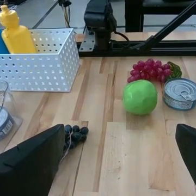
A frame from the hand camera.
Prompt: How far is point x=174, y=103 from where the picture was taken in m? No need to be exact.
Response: 0.41 metres.

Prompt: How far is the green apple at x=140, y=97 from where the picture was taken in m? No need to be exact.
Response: 0.37 metres.

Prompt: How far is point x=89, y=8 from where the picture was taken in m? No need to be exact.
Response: 0.52 metres.

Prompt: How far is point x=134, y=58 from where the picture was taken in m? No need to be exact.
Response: 0.59 metres.

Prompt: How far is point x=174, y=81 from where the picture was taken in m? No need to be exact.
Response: 0.44 metres.

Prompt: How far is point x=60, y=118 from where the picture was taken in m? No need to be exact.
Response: 0.44 metres.

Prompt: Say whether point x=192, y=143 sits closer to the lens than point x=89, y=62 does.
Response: Yes.

